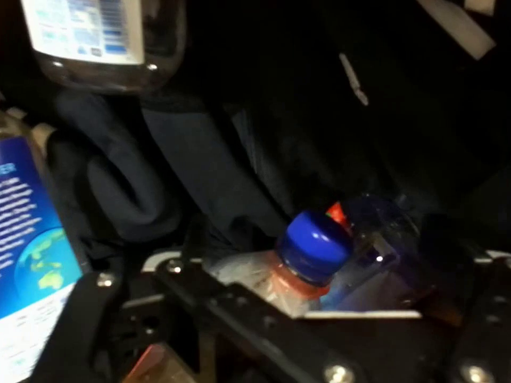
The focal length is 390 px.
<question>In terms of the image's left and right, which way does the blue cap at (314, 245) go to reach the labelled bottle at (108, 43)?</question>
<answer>left</answer>
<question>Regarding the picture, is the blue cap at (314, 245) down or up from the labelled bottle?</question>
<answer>down</answer>
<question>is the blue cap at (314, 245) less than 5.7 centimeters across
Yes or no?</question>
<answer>yes</answer>
